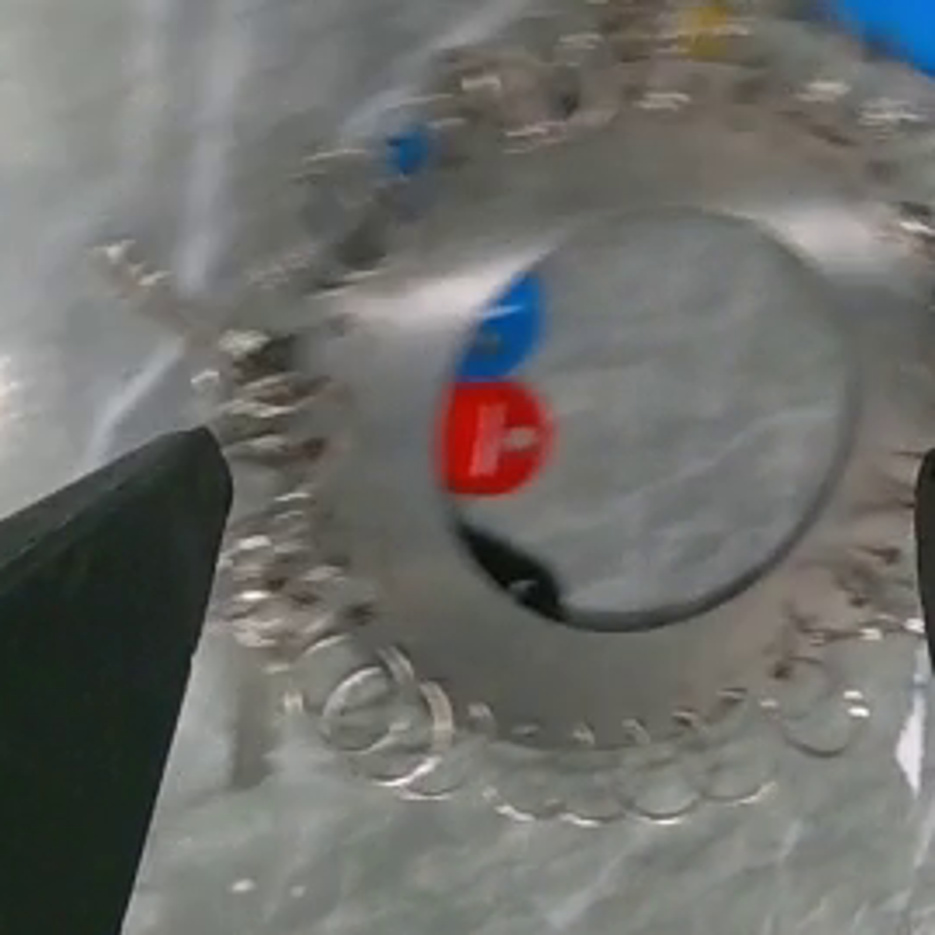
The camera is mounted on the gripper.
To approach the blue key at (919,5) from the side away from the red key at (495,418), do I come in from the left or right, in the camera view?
right

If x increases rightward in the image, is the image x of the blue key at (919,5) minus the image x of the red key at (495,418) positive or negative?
positive

